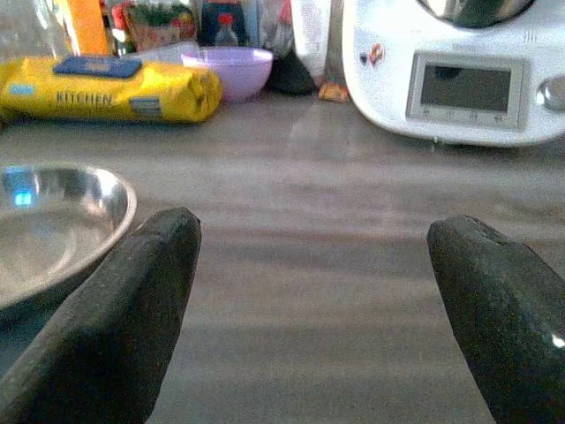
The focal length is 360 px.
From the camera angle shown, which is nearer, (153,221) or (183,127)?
(153,221)

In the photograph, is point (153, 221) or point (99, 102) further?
point (99, 102)

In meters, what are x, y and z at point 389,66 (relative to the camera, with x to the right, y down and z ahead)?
(0.124, -0.162, 0.413)

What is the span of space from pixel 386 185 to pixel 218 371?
229 millimetres

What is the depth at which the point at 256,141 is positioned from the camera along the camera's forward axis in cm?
41.6

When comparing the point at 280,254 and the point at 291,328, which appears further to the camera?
the point at 280,254

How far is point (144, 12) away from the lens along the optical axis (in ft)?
1.82

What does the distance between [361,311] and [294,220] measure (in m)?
0.10

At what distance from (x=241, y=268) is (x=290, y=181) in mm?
126

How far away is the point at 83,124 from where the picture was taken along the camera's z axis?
1.453 ft

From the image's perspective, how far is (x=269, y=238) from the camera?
25.6cm

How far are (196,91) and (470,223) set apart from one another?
381mm

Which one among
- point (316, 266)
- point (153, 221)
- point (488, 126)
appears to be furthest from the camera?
point (488, 126)

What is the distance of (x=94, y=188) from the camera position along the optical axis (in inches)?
10.09

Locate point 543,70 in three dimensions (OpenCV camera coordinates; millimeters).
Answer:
(280, -147, 384)

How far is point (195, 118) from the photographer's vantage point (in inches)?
16.76

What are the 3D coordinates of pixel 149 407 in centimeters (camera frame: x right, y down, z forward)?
(-2.6, 4.0, 7.0)

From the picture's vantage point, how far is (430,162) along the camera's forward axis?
0.38 m

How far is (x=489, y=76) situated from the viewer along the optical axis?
39.2cm

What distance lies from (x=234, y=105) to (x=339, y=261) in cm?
36.9

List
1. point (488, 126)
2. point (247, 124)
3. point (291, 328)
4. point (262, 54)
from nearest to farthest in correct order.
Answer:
point (291, 328)
point (488, 126)
point (247, 124)
point (262, 54)

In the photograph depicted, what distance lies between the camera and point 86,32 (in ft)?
1.76

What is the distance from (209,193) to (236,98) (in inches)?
11.14
